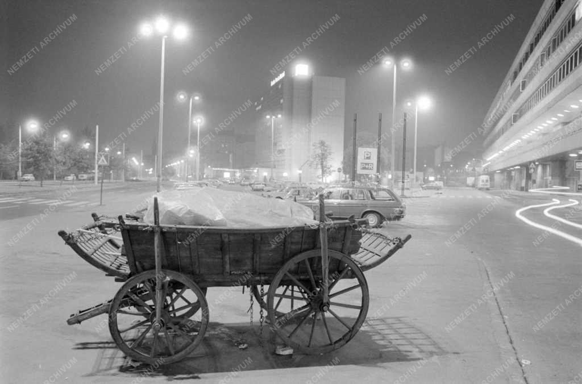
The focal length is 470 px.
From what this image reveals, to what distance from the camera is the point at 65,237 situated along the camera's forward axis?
12.8 feet

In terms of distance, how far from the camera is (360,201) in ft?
55.8

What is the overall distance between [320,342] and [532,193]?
6316 cm

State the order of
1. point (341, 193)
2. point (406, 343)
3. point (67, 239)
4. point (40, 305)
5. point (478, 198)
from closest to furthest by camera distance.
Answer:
point (67, 239) → point (406, 343) → point (40, 305) → point (341, 193) → point (478, 198)

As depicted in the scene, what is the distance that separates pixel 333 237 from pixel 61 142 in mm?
67392

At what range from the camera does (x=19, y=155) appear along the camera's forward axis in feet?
161

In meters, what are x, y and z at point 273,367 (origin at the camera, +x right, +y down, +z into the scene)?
(-0.16, 1.57, 4.18)

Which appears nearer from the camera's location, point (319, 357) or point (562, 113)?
point (319, 357)

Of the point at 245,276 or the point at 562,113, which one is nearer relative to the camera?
the point at 245,276

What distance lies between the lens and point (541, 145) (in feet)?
164

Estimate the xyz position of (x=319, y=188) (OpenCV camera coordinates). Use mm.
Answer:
(1588, -173, 25875)

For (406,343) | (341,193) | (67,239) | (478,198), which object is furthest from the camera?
(478,198)

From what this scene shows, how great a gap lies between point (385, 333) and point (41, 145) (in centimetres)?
4625

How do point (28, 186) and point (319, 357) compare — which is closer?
point (319, 357)

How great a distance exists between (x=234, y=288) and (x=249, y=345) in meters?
2.38

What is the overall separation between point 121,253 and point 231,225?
1060 millimetres

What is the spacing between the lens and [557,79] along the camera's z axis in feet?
141

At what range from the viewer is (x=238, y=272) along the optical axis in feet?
14.3

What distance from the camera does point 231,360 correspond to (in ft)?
14.1

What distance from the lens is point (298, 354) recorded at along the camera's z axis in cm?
451

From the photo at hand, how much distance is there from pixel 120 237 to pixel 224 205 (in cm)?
173

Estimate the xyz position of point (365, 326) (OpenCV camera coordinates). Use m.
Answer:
(0.85, 1.53, 5.34)

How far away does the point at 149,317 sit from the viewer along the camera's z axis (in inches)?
173
